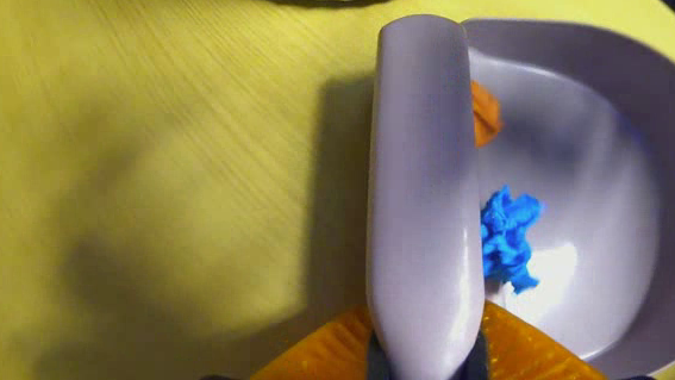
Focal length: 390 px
Tell me how far it is between the spot at pixel (360, 234) and the spot at pixel (144, 0). In millimetres, please.

199

What distance is the spot at pixel (187, 181) from the camera at, in millimetres?

168

camera to the spot at pixel (620, 286) distance pls
In millimetres, please.

163

What's the z-distance of the spot at pixel (162, 134) from the camera, in millimetres?

172

What's the distance to the spot at pixel (144, 0) from the camera position, in millimetres?

187

